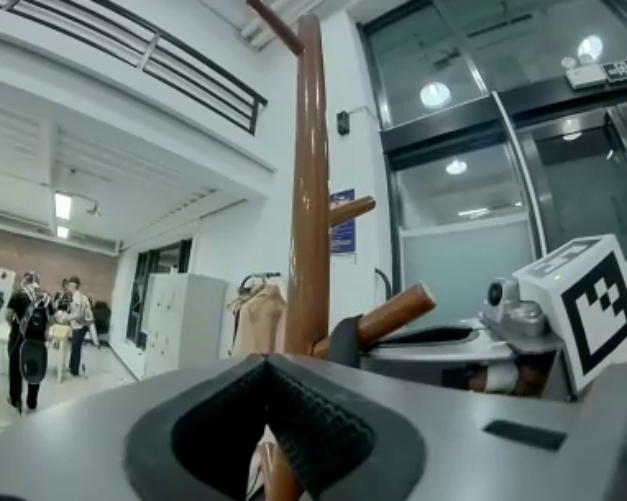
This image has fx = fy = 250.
1. In this picture, how far from the camera is the pole at (307, 196) in metres? Reply in plain English.
Close to 0.20 meters.
2. Is point (225, 97) less than 1.4 meters from the camera?
No.
3. Distance from the pole at (307, 196) to point (338, 115) in metres? Reply in plain English.
Approximately 1.89 meters.
